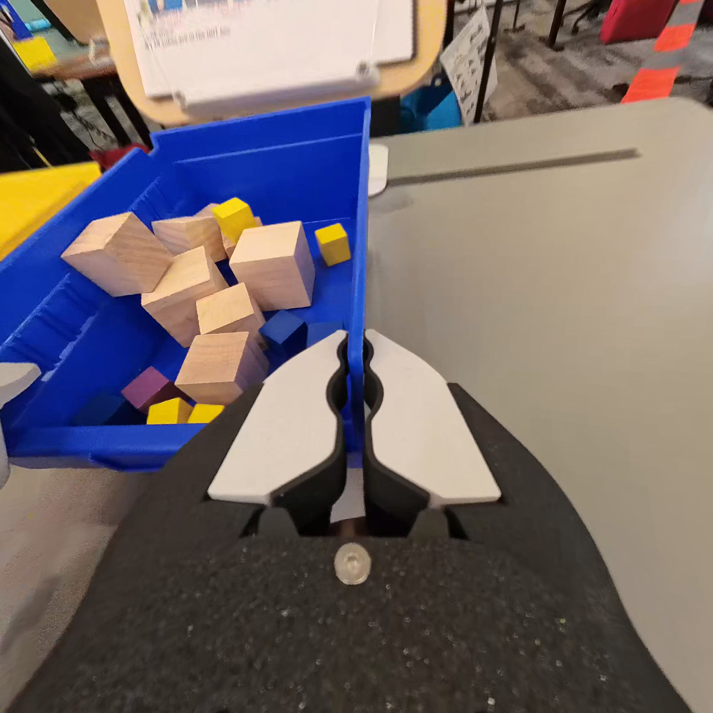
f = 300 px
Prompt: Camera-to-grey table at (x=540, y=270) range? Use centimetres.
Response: roughly 27.8 cm

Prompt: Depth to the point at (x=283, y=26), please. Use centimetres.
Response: roughly 28.8 cm

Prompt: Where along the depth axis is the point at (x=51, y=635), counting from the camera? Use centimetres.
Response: roughly 16.4 cm

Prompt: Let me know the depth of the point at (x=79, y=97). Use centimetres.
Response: roughly 260.9 cm

